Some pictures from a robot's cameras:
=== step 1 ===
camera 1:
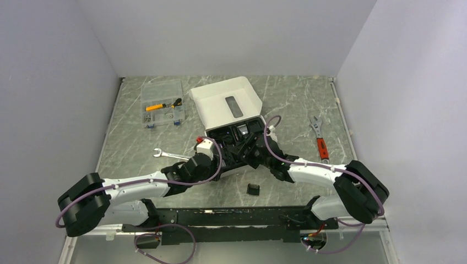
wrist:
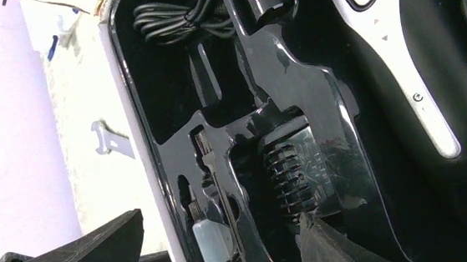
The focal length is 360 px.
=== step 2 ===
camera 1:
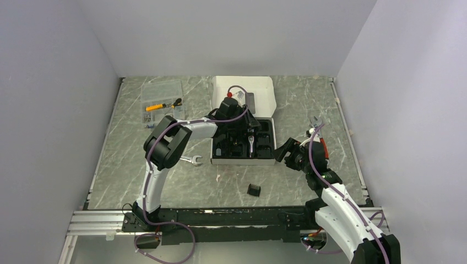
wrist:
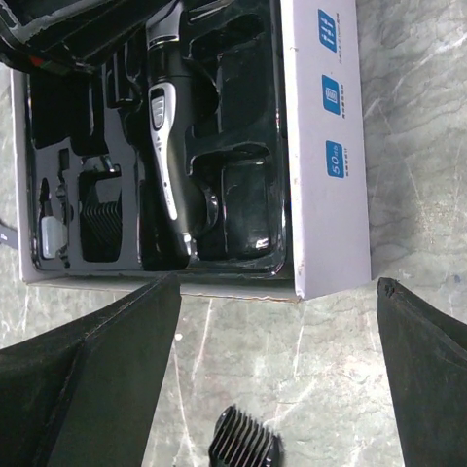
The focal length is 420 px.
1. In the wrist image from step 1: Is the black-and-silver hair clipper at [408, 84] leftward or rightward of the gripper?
right
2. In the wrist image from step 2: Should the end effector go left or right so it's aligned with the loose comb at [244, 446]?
left
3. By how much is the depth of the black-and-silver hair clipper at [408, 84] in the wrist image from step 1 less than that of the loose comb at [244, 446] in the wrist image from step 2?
16 cm
